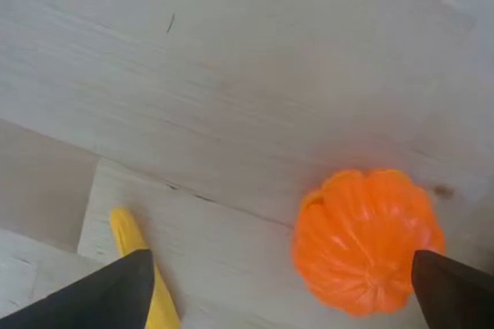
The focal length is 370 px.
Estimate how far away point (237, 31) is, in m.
0.125
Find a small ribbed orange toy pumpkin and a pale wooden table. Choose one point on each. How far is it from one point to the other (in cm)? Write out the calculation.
Small ribbed orange toy pumpkin: at (367, 241), depth: about 11.8 cm
Pale wooden table: at (234, 102), depth: about 13.4 cm
Offset across the image: about 6.5 cm
Depth offset = 13.4 - 11.8 = 1.6 cm
Distance = sqrt(offset across the image^2 + depth offset^2) = sqrt(6.5^2 + 1.6^2) = 6.7 cm
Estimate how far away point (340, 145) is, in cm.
13.6
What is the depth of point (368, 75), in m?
0.127
